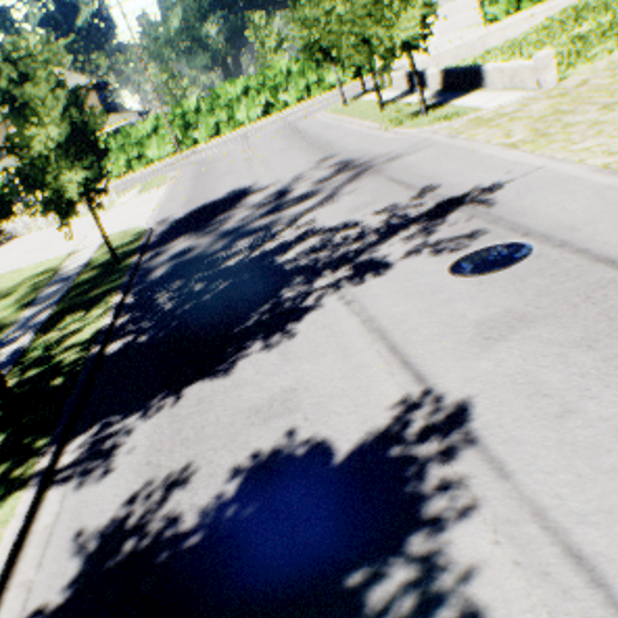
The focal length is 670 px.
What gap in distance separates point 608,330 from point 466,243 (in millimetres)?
3998

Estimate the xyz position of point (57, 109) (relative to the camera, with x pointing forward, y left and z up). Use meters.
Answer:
(16.28, 6.17, 4.76)

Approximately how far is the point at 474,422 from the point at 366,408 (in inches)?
49.3

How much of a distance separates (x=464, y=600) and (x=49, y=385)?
28.6ft

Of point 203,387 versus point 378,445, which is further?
point 203,387

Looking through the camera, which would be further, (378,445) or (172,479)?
(172,479)

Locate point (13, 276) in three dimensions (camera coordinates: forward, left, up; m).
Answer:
(24.81, 11.36, 1.19)

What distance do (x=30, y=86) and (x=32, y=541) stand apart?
42.0ft

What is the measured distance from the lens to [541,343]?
278 inches

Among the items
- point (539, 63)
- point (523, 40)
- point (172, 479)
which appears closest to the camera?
point (172, 479)

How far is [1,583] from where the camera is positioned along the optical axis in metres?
6.02

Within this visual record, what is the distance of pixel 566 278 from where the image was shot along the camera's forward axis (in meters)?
8.29

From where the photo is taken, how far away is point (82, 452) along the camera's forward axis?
834cm

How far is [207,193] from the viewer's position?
2666 cm

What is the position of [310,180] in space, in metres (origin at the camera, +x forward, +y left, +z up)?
(20.77, 0.09, 3.76)

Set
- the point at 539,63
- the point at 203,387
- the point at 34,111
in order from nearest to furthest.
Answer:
the point at 203,387, the point at 34,111, the point at 539,63

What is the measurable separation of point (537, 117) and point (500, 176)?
4322mm

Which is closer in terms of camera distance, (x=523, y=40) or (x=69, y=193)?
(x=69, y=193)

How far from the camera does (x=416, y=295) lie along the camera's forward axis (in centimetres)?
938

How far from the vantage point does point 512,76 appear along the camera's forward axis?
2190 centimetres

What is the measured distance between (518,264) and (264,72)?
4820cm

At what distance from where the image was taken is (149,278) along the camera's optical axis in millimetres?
16446

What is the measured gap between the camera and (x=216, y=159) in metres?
38.3
